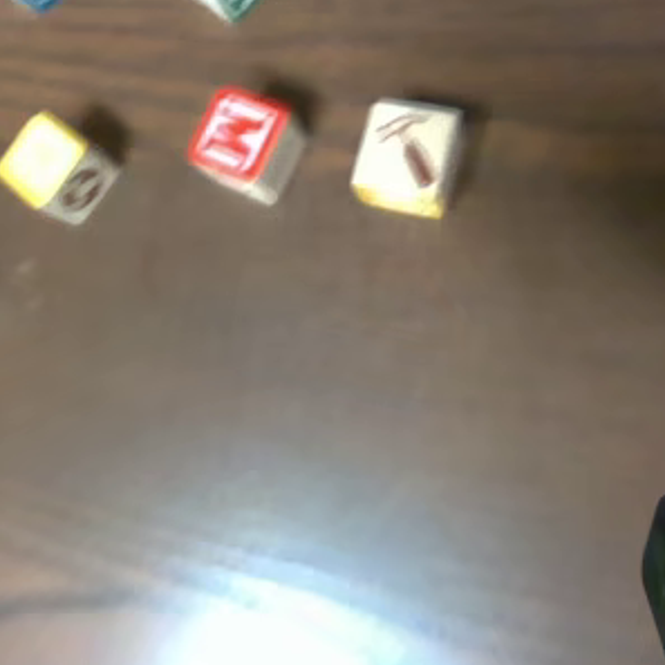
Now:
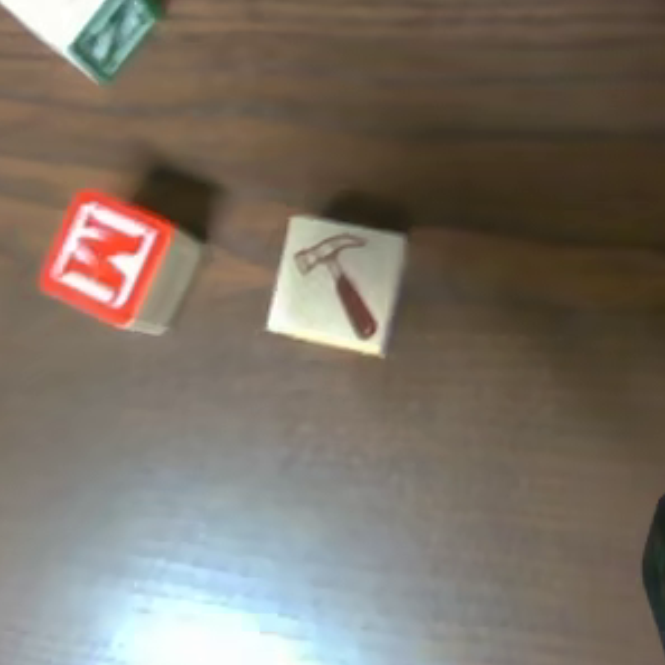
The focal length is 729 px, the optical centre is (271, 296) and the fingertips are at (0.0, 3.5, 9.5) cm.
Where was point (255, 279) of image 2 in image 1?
[343, 162]
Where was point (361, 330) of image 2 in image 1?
[422, 182]
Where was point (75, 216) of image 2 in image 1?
[214, 109]
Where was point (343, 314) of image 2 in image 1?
[409, 171]
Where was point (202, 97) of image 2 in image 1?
[308, 31]
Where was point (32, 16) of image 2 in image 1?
out of view
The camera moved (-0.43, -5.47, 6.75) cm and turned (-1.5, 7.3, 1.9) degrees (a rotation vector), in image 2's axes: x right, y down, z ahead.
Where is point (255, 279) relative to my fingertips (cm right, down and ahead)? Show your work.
In image 1: (343, 162)
Lens distortion: small
Corrected for the turn = (343, 162) rotated by (1.5, -7.3, -1.9) degrees = (245, 142)
Shift in y = 142 - 279 = -137 px
Pixels from centre = 142 - 296 = -154 px
Depth = (focal length · move down - pixels from centre · move ahead) / shift = (729 · (-5.47) - (-154) · 6.75) / (-137) = (-3987.63 - (-1039.5)) / (-137) = -2948.13 / (-137) = 21.5 cm
Right of the camera = (x - centre x) · depth / focal length = (255 - 271) · 21.5 / 729 = -0.5 cm
Down from the camera = (y - centre y) · depth / focal length = (279 - 296) · 21.5 / 729 = -0.5 cm
Offset = (right, down, depth) - fingertips = (-0.5, -0.5, 21.5) - (0.0, 3.5, 9.5) = (-0.5, -4.0, 12.0) cm
Between the fingers? no
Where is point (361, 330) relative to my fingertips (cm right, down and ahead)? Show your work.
In image 1: (422, 182)
Lens distortion: small
Corrected for the turn = (422, 182) rotated by (1.5, -7.3, -1.9) degrees = (323, 161)
Shift in y = 161 - 330 = -169 px
Pixels from centre = 161 - 296 = -135 px
Depth = (focal length · move down - pixels from centre · move ahead) / shift = (729 · (-5.47) - (-135) · 6.75) / (-169) = (-3987.63 - (-911.25)) / (-169) = -3076.38 / (-169) = 18.2 cm
Right of the camera = (x - centre x) · depth / focal length = (361 - 271) · 18.2 / 729 = 2.2 cm
Down from the camera = (y - centre y) · depth / focal length = (330 - 296) · 18.2 / 729 = 0.8 cm
Offset = (right, down, depth) - fingertips = (2.2, 0.8, 18.2) - (0.0, 3.5, 9.5) = (2.2, -2.7, 8.7) cm
Between the fingers? no
